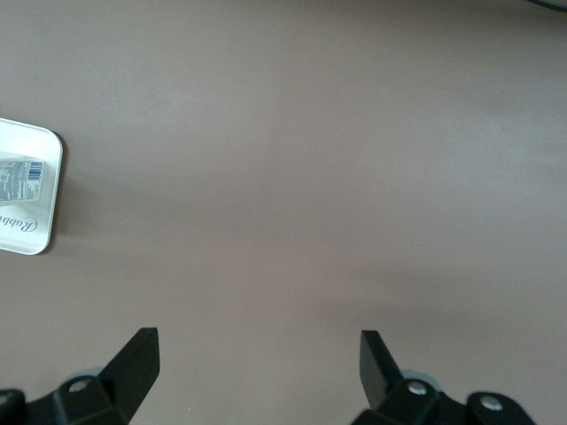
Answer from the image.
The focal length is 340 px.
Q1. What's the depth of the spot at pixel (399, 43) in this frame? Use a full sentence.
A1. From the lens, the spot at pixel (399, 43) is about 0.551 metres away.

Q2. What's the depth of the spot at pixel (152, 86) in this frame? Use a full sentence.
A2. From the lens, the spot at pixel (152, 86) is about 0.562 metres away.

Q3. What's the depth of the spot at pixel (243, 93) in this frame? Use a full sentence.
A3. From the lens, the spot at pixel (243, 93) is about 0.563 metres away.

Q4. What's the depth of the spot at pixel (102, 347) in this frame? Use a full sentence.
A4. From the lens, the spot at pixel (102, 347) is about 0.624 metres away.

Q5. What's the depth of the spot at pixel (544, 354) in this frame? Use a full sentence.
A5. From the lens, the spot at pixel (544, 354) is about 0.622 metres away.

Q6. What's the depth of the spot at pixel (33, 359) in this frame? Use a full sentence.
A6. From the lens, the spot at pixel (33, 359) is about 0.628 metres away.

